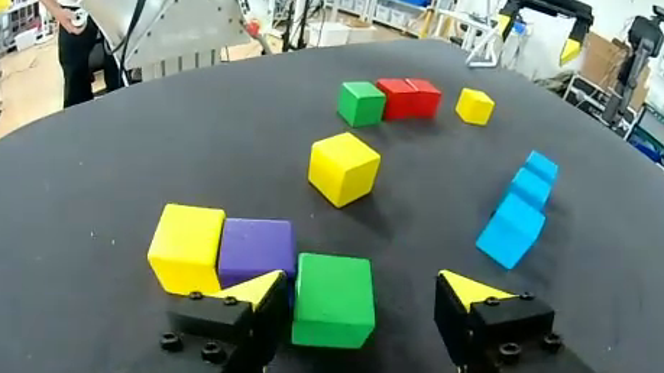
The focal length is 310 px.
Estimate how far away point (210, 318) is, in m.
0.060
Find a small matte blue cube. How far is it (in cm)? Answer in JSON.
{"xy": [512, 233], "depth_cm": 16.5}
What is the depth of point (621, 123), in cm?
264.8
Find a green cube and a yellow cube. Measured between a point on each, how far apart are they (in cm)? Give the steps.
Green cube: at (336, 313), depth ≈ 9.9 cm
Yellow cube: at (345, 162), depth ≈ 17.2 cm
Offset in the image plane ≈ 5.4 cm
Depth offset = 17.2 - 9.9 = 7.3 cm
Distance = √(offset in the image plane² + depth offset²) = √(5.4² + 7.3²) = 9.1 cm
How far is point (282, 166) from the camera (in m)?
0.203
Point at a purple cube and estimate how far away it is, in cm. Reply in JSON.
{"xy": [258, 247], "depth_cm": 11.2}
